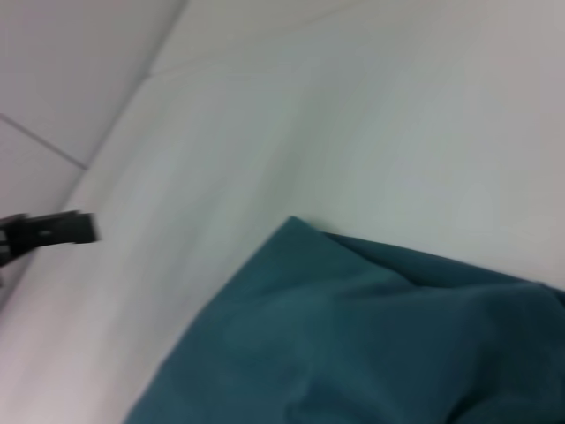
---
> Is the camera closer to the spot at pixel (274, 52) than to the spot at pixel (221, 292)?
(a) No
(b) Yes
(a) No
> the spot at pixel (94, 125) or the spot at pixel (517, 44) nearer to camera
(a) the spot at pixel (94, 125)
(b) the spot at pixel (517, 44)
(b) the spot at pixel (517, 44)
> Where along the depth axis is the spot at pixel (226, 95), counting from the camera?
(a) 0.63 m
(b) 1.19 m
(a) 0.63 m
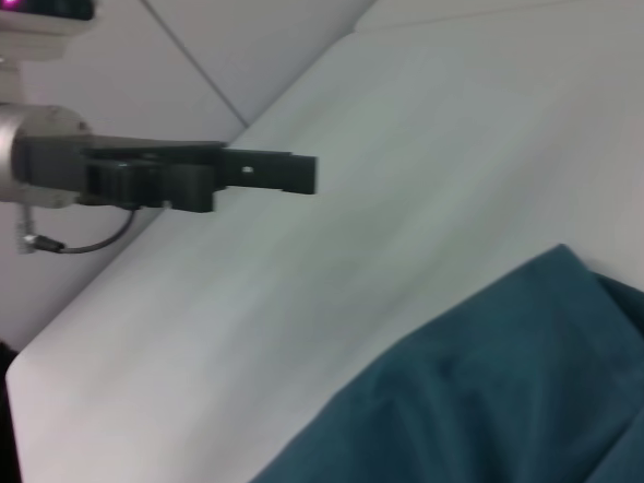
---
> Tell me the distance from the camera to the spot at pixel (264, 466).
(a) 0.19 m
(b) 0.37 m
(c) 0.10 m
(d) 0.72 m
(b) 0.37 m
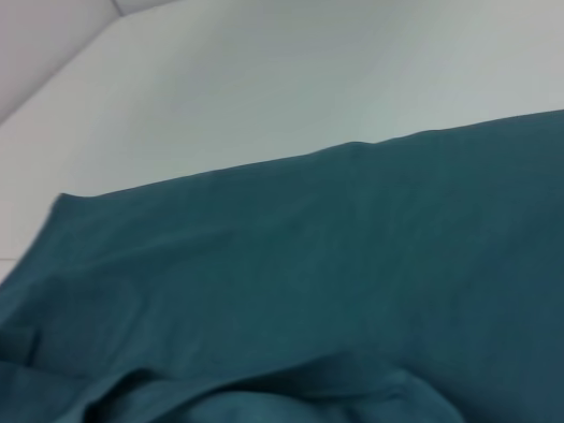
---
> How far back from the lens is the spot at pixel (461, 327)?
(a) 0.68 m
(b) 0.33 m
(b) 0.33 m
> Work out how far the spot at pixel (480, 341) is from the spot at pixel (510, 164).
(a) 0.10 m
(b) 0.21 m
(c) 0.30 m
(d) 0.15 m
(d) 0.15 m
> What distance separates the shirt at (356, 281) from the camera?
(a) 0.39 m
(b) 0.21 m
(a) 0.39 m
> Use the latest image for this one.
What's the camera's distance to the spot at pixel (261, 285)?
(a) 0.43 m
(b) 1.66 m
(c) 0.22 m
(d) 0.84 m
(a) 0.43 m
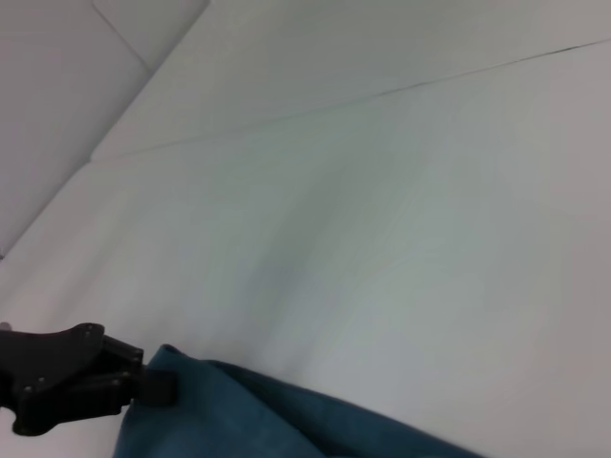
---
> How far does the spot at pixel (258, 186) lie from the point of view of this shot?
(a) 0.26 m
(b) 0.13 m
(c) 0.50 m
(c) 0.50 m
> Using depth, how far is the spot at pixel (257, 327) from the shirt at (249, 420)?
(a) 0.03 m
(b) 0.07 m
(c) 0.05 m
(b) 0.07 m
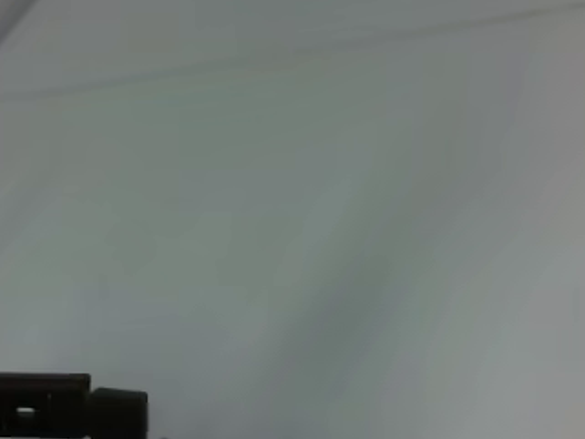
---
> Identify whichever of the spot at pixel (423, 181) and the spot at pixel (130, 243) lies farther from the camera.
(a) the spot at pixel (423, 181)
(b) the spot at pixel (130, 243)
(b) the spot at pixel (130, 243)
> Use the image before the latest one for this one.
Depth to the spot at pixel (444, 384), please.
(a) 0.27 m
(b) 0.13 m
(a) 0.27 m
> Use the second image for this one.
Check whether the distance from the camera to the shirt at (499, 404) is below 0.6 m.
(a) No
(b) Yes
(b) Yes
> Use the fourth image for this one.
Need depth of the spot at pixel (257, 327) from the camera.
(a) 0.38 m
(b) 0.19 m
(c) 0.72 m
(a) 0.38 m
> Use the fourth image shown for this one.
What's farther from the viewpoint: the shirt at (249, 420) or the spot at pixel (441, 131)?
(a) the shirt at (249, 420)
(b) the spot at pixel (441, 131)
(b) the spot at pixel (441, 131)
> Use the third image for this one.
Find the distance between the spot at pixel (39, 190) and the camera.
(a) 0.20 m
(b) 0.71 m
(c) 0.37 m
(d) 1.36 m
(b) 0.71 m
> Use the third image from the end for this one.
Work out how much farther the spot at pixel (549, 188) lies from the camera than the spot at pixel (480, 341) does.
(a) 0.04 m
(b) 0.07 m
(b) 0.07 m
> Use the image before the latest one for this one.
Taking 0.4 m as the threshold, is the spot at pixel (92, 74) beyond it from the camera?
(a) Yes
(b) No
(a) Yes
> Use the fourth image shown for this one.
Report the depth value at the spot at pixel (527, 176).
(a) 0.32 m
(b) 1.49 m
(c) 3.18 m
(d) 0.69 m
(a) 0.32 m
